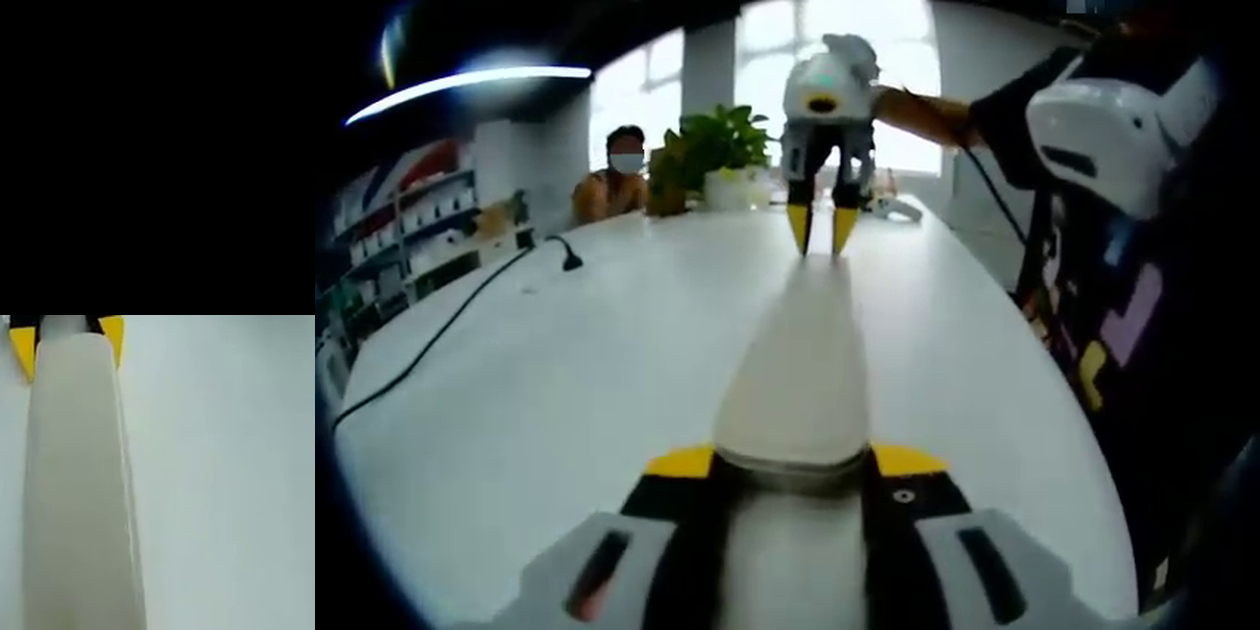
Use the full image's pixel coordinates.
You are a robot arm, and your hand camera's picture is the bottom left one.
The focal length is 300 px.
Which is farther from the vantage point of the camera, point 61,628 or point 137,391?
point 137,391

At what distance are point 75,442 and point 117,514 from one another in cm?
5.2

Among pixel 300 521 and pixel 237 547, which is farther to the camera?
pixel 300 521

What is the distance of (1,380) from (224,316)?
0.862 ft

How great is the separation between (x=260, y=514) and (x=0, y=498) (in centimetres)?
17.1

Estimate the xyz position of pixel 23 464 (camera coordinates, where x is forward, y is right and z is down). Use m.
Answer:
(0.176, -0.085, -0.007)

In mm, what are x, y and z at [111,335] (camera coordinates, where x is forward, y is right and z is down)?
(218, -31, -111)

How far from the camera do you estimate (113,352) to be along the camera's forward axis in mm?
214

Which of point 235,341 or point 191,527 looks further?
point 235,341

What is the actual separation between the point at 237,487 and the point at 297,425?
106mm

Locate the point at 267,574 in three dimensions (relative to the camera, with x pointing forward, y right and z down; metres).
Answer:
(0.176, 0.074, 0.062)

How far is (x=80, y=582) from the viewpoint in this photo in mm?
124

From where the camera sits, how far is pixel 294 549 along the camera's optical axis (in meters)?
0.190

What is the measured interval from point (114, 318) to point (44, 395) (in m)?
0.095

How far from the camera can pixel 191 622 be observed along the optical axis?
0.152m

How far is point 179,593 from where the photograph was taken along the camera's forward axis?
15.8cm

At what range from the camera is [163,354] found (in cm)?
25.5

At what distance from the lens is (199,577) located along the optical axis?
0.165 meters

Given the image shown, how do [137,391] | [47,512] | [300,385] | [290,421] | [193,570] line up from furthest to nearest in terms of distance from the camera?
1. [300,385]
2. [290,421]
3. [137,391]
4. [193,570]
5. [47,512]

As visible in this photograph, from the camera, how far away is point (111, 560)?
13.0cm

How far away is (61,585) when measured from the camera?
4.79 inches

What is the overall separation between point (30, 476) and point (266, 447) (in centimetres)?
17.5

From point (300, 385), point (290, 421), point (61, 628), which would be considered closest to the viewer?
point (61, 628)
